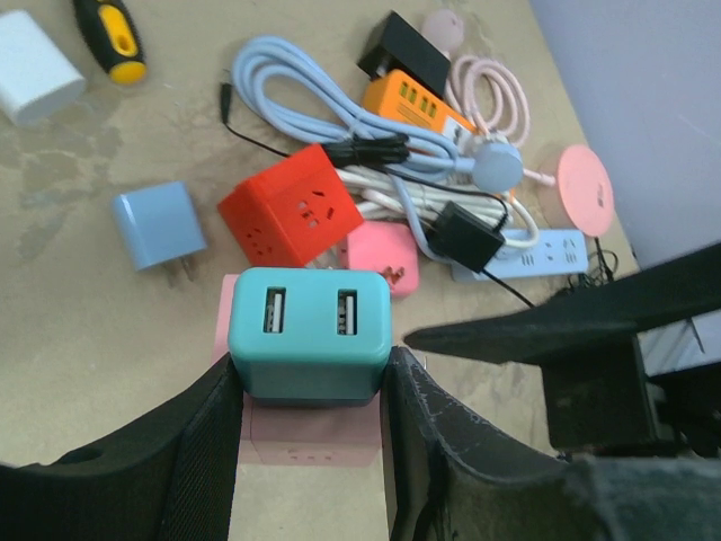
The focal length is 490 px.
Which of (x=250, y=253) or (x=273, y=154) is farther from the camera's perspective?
(x=273, y=154)

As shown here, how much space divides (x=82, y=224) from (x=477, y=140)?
0.28 metres

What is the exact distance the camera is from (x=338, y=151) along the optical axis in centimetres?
32.9

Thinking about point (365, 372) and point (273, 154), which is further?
point (273, 154)

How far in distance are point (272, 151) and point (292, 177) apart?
0.06 meters

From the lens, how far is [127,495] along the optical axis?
0.06 meters

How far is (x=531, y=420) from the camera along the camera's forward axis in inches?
18.13

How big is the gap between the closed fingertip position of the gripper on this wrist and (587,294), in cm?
10.7

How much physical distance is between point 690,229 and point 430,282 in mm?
404

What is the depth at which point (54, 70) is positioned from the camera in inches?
9.75

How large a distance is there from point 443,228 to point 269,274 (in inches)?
10.02

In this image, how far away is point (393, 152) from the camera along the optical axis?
0.33 metres

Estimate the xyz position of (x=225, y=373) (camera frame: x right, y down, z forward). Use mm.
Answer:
(-33, 25, 118)

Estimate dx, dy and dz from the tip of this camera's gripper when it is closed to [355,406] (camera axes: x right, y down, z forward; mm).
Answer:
(10, 17, 3)

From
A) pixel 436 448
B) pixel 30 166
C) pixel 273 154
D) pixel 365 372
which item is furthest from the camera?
pixel 273 154

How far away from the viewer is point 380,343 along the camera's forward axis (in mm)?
119

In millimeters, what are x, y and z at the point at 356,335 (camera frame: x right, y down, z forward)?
(-1, 16, 120)

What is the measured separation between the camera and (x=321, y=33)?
0.39m

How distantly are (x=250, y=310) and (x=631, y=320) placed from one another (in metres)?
0.14

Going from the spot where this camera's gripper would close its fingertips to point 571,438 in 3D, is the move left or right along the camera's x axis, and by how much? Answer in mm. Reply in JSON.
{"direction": "right", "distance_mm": 102}

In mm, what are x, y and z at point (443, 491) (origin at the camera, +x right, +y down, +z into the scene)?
(12, 32, 69)

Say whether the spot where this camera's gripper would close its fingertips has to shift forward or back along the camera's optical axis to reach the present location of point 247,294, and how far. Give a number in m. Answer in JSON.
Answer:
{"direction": "back", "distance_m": 0.024}

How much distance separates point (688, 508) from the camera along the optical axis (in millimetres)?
32

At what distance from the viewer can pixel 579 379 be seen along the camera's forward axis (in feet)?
0.69

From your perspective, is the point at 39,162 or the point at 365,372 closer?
the point at 365,372

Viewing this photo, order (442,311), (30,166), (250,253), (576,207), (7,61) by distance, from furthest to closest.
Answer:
(576,207) > (442,311) > (250,253) > (30,166) > (7,61)

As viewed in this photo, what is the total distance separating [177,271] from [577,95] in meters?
0.56
